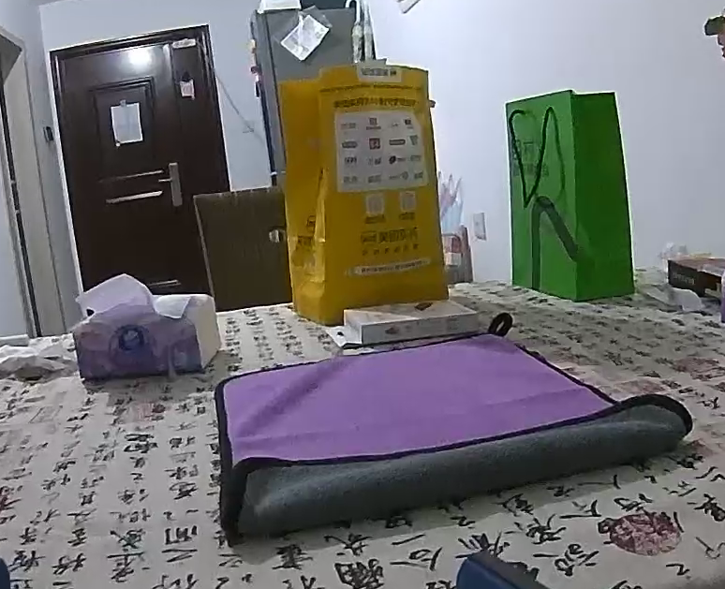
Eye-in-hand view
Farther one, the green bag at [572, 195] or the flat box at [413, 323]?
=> It would be the green bag.
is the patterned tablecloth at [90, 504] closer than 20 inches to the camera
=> Yes.
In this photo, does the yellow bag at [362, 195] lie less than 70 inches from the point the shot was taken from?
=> Yes.
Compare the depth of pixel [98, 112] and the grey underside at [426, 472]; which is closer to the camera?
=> That's the grey underside at [426, 472].
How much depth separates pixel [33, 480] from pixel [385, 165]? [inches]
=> 15.5 inches behind.
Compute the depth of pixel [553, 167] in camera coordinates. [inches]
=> About 36.0 inches.
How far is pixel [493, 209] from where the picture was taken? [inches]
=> Roughly 87.6 inches from the viewpoint.
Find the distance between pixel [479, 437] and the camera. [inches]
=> It's 18.2 inches away.
